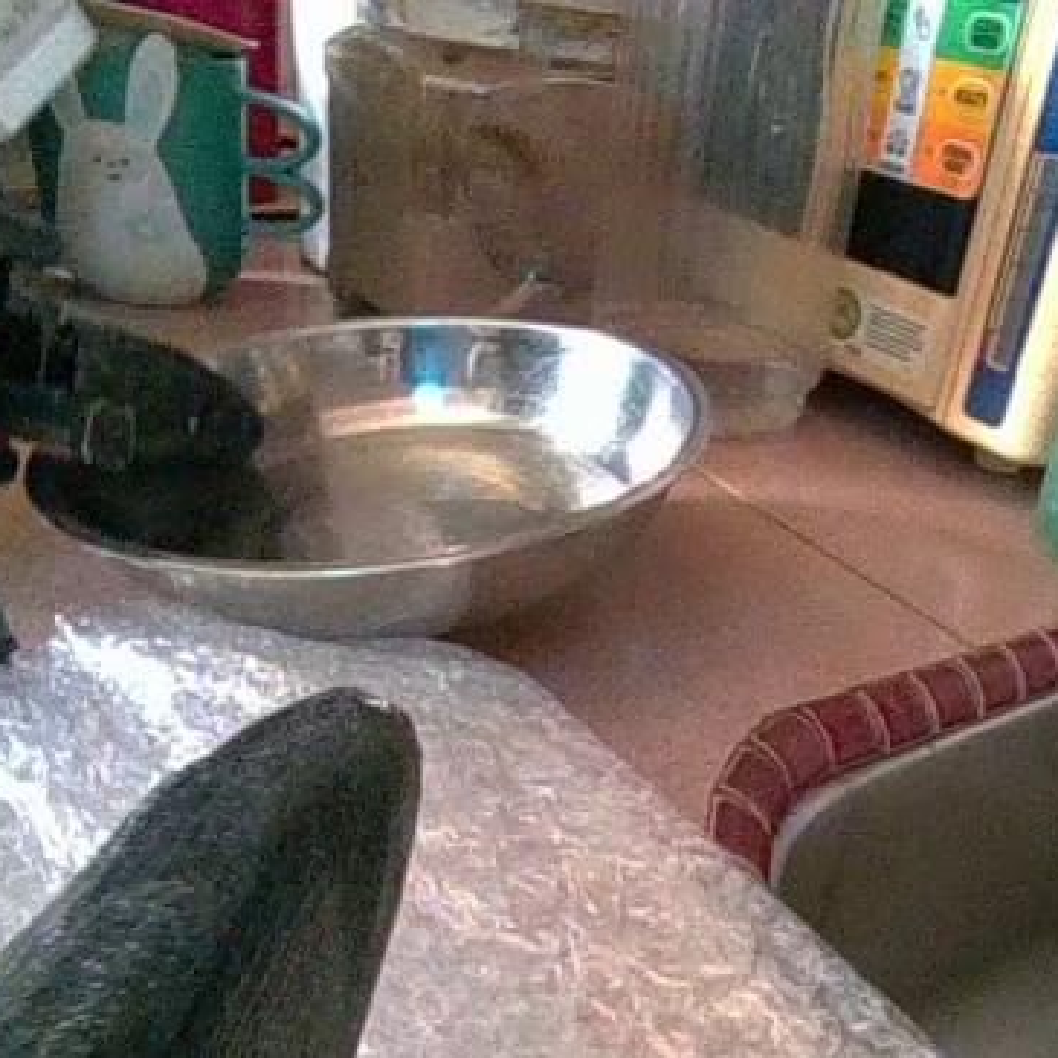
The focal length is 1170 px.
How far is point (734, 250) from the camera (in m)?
0.459
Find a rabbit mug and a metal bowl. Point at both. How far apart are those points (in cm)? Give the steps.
Rabbit mug: pixel (140, 143), depth ≈ 42.8 cm
Metal bowl: pixel (456, 465), depth ≈ 34.0 cm
Offset across the image ≈ 19.3 cm
Depth offset = 42.8 − 34.0 = 8.8 cm
Distance = √(offset across the image² + depth offset²) = √(19.3² + 8.8²) = 21.2 cm
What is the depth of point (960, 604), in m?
0.346
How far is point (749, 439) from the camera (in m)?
0.436
